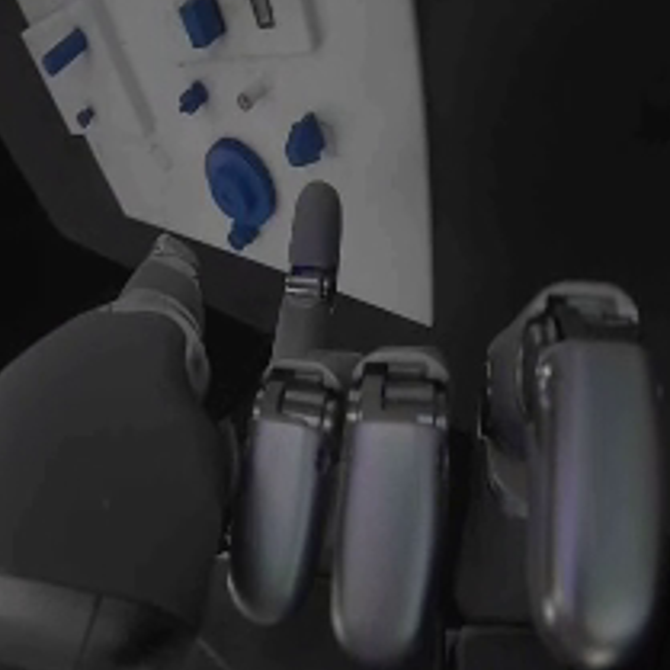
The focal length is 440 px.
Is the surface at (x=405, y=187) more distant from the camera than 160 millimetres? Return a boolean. true
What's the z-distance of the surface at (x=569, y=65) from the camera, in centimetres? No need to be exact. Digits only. 16
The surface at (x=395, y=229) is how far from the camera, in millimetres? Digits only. 261
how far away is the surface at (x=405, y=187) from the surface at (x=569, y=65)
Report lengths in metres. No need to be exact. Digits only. 0.10
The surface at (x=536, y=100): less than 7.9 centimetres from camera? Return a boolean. false
